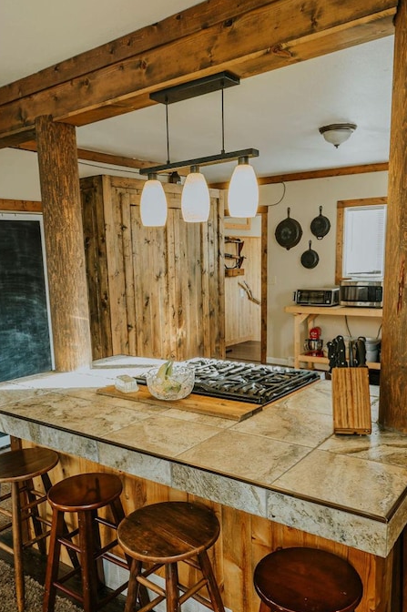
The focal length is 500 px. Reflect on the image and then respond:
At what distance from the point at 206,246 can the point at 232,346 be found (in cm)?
383

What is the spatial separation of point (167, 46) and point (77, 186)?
1.03 metres

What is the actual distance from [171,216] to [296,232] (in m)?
2.41

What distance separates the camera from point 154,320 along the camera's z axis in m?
5.05

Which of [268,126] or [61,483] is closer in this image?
[61,483]

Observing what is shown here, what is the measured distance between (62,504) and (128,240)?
3163mm

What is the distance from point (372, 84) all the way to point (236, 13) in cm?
161

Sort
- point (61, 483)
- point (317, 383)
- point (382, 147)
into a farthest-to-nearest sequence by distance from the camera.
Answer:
point (382, 147) > point (317, 383) > point (61, 483)

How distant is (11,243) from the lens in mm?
4428

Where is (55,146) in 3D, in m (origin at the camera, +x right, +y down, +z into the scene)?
(-0.86, -0.92, 2.99)

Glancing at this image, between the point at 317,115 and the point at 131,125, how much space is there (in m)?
1.45

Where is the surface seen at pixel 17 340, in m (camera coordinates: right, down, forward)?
(-1.66, 0.31, 4.46)

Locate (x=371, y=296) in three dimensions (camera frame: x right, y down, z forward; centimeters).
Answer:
(197, -10, 596)

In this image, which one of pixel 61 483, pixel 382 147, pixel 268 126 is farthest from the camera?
pixel 382 147

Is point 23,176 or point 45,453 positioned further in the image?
point 23,176

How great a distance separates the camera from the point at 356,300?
605cm

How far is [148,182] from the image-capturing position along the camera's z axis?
2663 millimetres

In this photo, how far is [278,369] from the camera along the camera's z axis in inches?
110

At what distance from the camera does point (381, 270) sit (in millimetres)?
6539

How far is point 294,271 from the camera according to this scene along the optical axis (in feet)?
23.2

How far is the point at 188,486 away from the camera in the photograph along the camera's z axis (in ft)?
5.20

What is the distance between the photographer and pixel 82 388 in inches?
102

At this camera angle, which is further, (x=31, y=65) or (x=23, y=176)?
(x=23, y=176)
